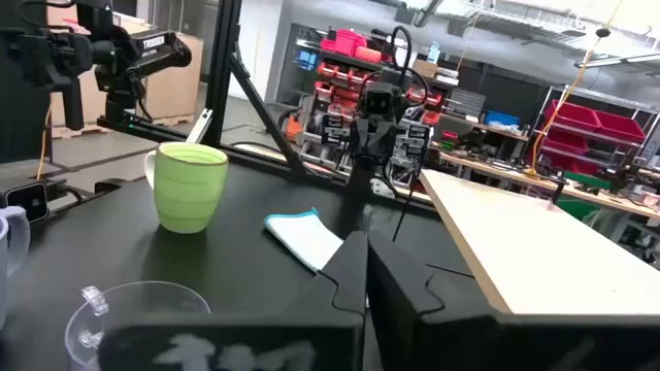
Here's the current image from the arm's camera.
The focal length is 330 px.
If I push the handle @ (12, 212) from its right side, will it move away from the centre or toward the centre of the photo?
away from the centre
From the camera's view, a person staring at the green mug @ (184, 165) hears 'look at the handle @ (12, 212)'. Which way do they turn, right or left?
left
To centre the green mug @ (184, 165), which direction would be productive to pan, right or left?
left
